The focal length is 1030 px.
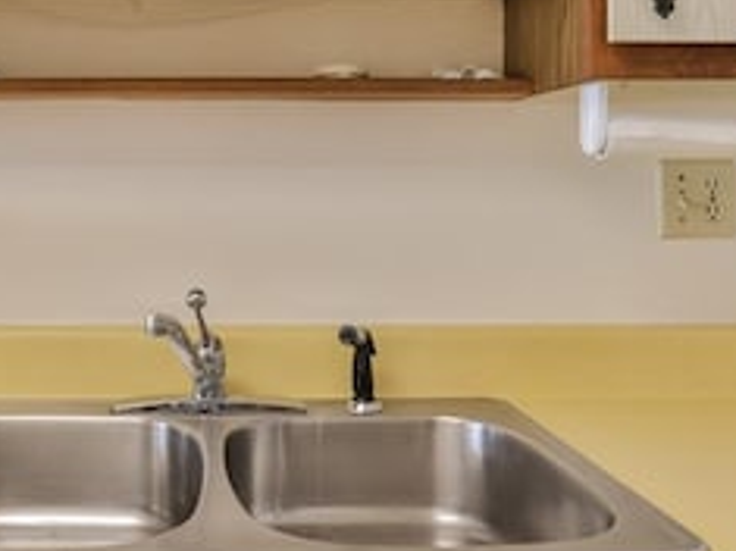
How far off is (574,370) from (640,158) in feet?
1.05

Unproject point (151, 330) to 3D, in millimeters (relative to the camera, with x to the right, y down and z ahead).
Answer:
(-284, 71, 1324)

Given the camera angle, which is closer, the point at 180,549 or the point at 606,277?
the point at 180,549

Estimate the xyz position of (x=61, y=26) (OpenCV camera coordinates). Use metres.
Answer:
(-0.43, -0.35, 1.38)

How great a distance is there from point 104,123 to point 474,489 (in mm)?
699

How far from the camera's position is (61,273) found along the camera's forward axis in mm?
1420

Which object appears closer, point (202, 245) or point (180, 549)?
point (180, 549)

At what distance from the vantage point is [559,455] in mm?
1257

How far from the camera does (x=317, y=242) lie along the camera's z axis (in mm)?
1480

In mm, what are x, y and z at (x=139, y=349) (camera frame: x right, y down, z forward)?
(-321, 102, 1414)

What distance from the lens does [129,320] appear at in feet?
4.72

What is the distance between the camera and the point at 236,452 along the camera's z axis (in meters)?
1.34

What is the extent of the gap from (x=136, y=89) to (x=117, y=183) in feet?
0.53

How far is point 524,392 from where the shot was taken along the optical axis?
4.95 feet

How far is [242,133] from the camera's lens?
57.2 inches

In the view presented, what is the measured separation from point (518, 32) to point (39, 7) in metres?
0.67

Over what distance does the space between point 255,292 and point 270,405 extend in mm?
170

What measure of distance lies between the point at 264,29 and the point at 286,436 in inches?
22.2

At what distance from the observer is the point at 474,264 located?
5.00 ft

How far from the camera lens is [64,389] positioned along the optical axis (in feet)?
4.57
